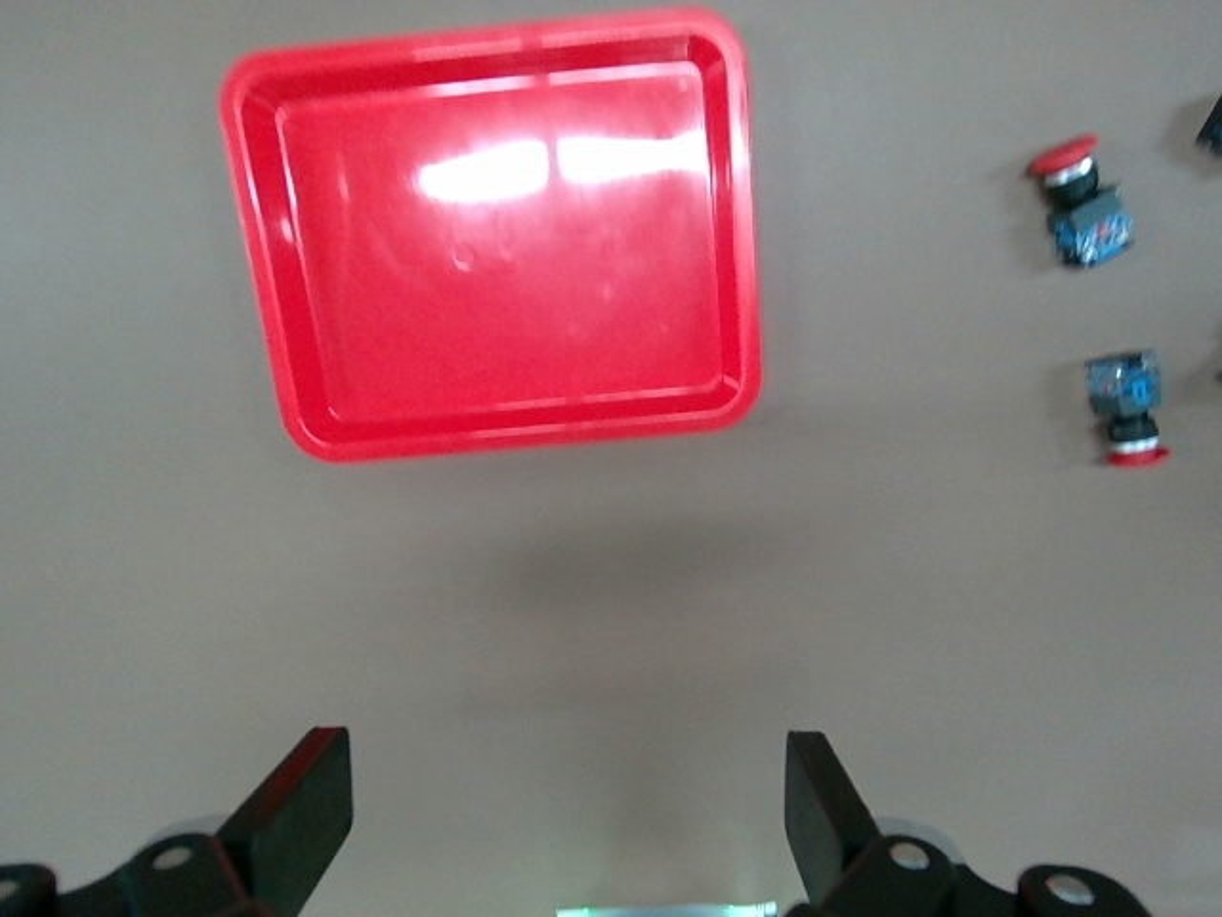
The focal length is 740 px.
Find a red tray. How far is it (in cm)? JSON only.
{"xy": [499, 224], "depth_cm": 50.3}
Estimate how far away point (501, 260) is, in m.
0.509
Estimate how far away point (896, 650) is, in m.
0.578
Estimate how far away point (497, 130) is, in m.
0.488
